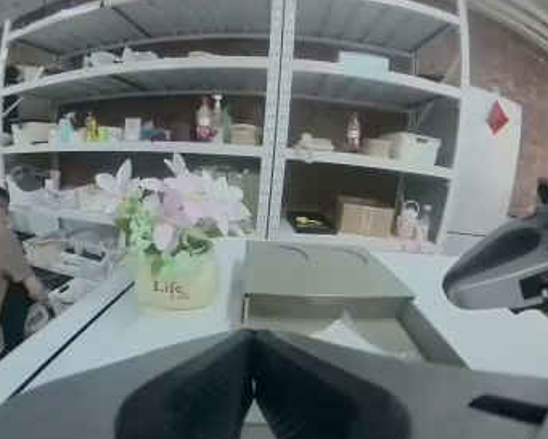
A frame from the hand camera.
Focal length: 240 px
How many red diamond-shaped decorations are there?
Just one
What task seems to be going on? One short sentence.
The robot seems to be reaching toward an open grey box on a table.
I'd like the distance from the camera to the spot at pixel (x=346, y=328). Give it in millimetres.
around 293 mm
farther from camera: the open box located at (x=314, y=278) than the spot at pixel (x=463, y=238)? (Y/N)
N
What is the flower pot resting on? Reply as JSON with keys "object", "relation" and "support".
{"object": "flower pot", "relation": "on", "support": "white table"}
Depth of the white box located at (x=355, y=336) from the viewer (millimetres)?
around 284 mm
